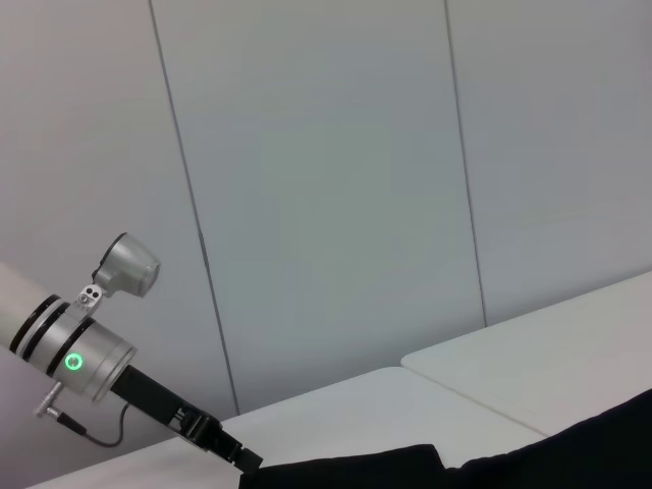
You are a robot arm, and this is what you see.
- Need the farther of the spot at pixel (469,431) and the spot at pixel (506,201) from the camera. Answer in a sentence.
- The spot at pixel (506,201) is further away.
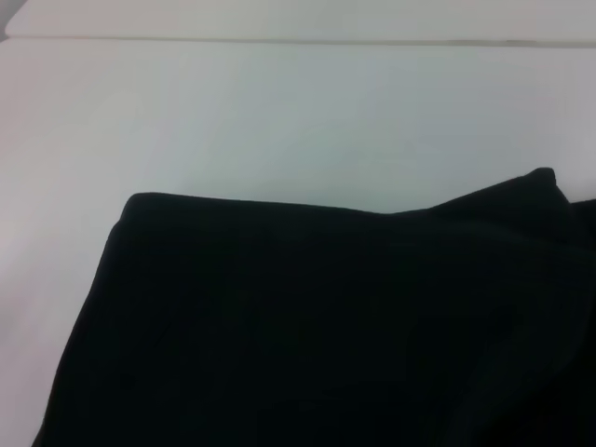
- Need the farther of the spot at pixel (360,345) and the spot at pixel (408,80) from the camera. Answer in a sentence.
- The spot at pixel (408,80) is further away.
